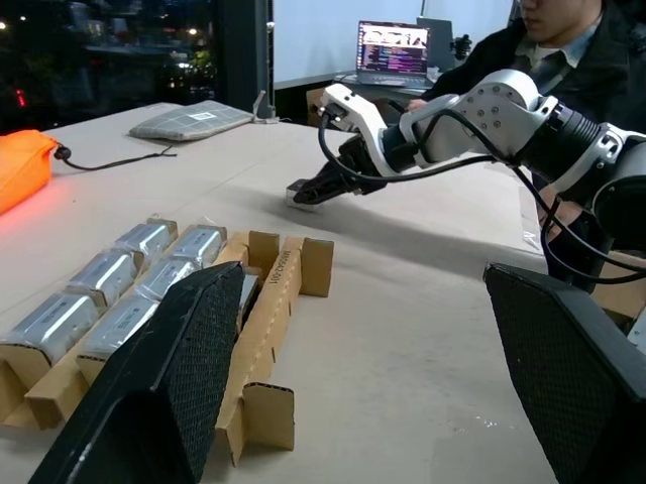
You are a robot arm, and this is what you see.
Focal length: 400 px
> Is the person near (565, 41) nearer to the camera than the laptop near (392, 51), or the other way round?
1) the person
2) the laptop
1
> Compute the depth of the surface at (242, 117) in camera coordinates.
1) 57 in
2) 30 in
2
> Relative to the surface at (61, 310), how far back does the surface at (516, 79) sit?
1) 5 in
2) 3 in
3) 8 in
2
> does the surface at (341, 461) exceed 5 in in distance from the camera
1) Yes
2) No
1
> The surface at (621, 144): less than 20 in from camera?
1) Yes
2) No
1
> How much distance lies between the laptop near (392, 51) and the person near (565, 41), point to point?
1) 11 in
2) 17 in
3) 28 in
4) 45 in
3
> Which one's further back, the surface at (47, 390) or the surface at (155, 355)?
1) the surface at (155, 355)
2) the surface at (47, 390)
2
